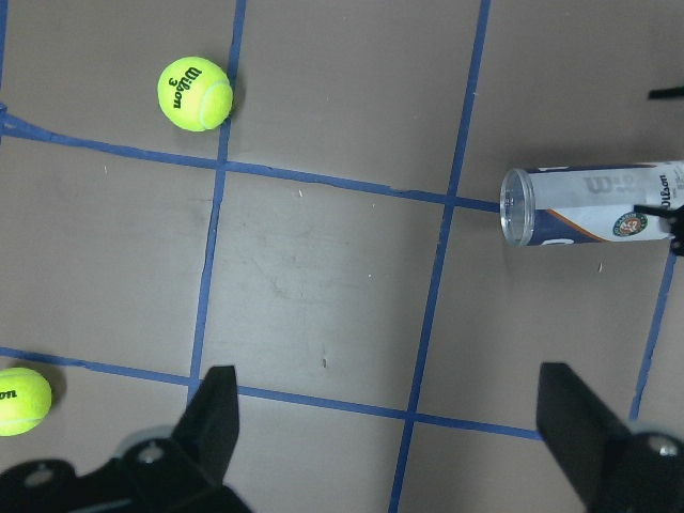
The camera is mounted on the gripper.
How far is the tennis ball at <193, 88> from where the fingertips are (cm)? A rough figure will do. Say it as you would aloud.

thirty-seven centimetres

